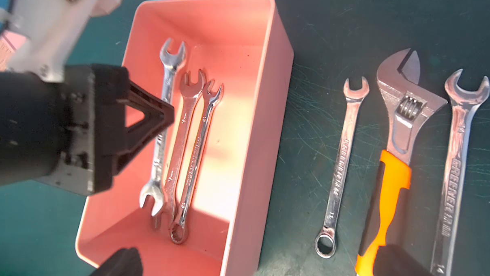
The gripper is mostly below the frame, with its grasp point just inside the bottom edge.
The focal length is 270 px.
<question>How far do the fingertips need to slide left or right to match up with the silver open-ended wrench @ (326, 238), in meters? Use a full sentence.</question>
<answer>Relative to the jaws, the side-to-side position of the silver open-ended wrench @ (326, 238) is 0.066 m to the right.</answer>
<question>What offset, measured in the gripper's frame, separates the fingertips from the storage box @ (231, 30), in meters? Use a full sentence.</question>
<answer>To land the fingertips on the storage box, translate the gripper 0.022 m to the left, 0.036 m up and 0.228 m forward.</answer>
<question>sideways move needed to align with the small combination wrench @ (209, 98), in meters? Use a full sentence.</question>
<answer>The lateral move that lines the hand up with the small combination wrench @ (209, 98) is 0.049 m to the left.</answer>
<question>How far is the silver open-ended wrench @ (326, 238) in front of your fingers, counting only the direction they point, in meters? Use a full sentence.</question>
<answer>Only counting the approach direction, the silver open-ended wrench @ (326, 238) is forward of the fingertip plane by 0.108 m.</answer>
<question>Is the small combination wrench @ (209, 98) still farther away than 0.1 m along the line the tool tip is pointing? (Y/N)</question>
<answer>Y</answer>
